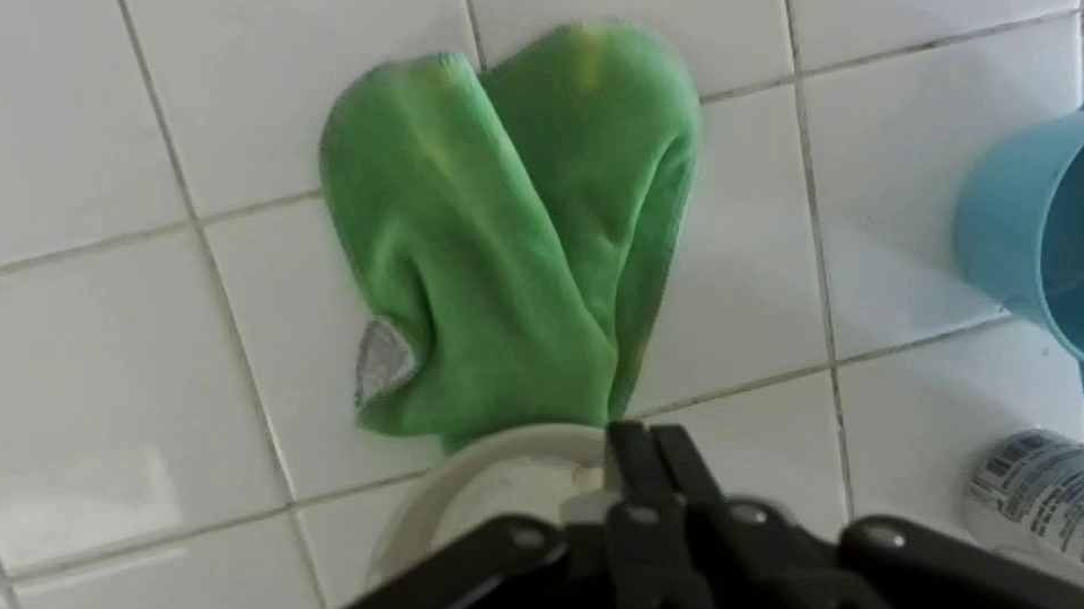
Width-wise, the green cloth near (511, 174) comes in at 4.7 in.
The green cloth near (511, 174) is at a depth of 10.6 in.
